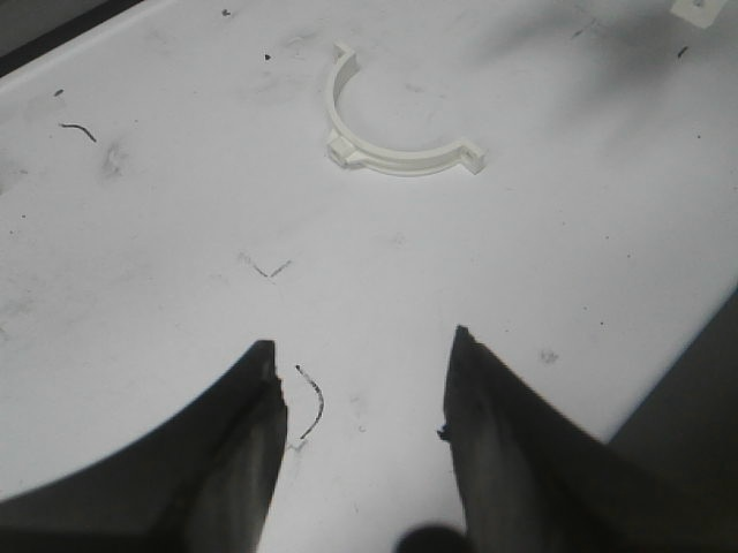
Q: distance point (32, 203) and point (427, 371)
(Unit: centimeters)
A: My estimate is 28.9 centimeters.
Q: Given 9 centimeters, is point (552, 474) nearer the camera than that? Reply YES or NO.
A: YES.
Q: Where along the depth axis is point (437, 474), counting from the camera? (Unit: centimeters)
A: It's about 30.7 centimeters away.
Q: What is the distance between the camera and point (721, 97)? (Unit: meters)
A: Estimated at 0.435 meters.
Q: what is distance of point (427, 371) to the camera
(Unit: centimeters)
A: The camera is 33.4 centimeters from point (427, 371).
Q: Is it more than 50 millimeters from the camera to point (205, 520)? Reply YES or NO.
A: YES.
